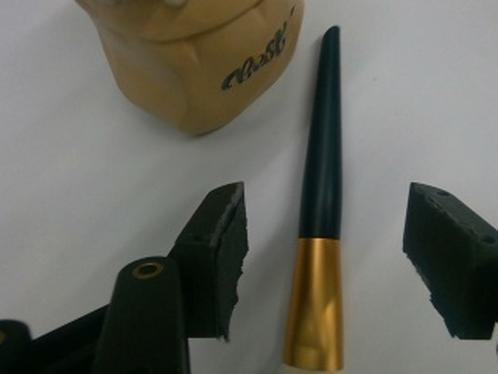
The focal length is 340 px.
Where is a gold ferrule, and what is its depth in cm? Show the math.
Location: (315, 326)
Opposite edges: (290, 304), (341, 304)
Size in pixels = 341 - 290 = 51 px
Real size ≈ 1.9 cm
Distance from the camera = focal length · real size / size in pixels = 340 · 1.9 / 51 = 12.7 cm
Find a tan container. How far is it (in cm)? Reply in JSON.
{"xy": [199, 53], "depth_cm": 10.4}
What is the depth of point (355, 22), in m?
0.170
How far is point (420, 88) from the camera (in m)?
0.164
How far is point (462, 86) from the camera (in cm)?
16.5
